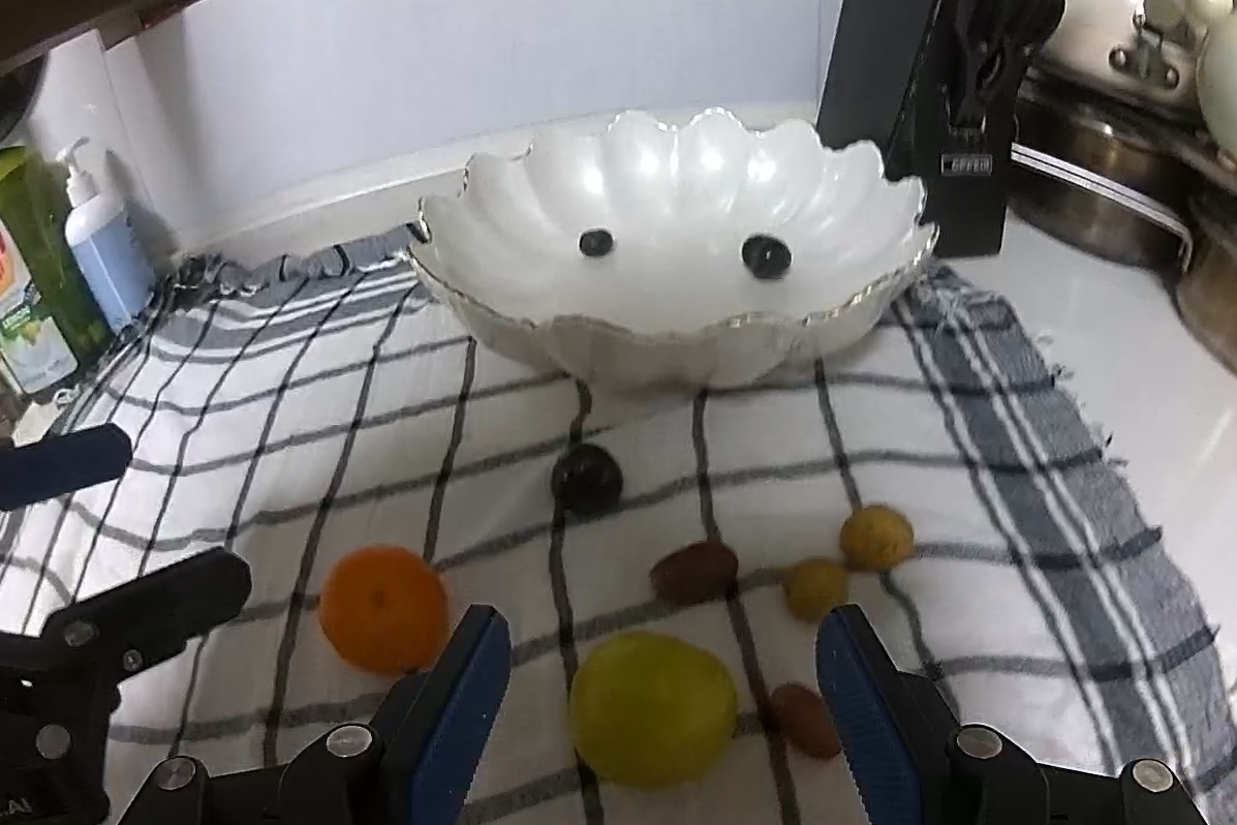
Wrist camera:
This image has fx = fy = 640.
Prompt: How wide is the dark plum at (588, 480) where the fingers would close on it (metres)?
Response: 0.028 m

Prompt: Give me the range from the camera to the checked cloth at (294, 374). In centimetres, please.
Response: 34.1 cm

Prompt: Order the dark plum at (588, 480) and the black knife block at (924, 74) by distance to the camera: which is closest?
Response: The dark plum

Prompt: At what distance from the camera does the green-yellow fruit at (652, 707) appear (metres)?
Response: 0.156 m

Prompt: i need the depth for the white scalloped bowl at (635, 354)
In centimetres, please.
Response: 24.1 cm

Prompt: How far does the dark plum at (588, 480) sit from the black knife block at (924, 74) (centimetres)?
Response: 29.8 cm

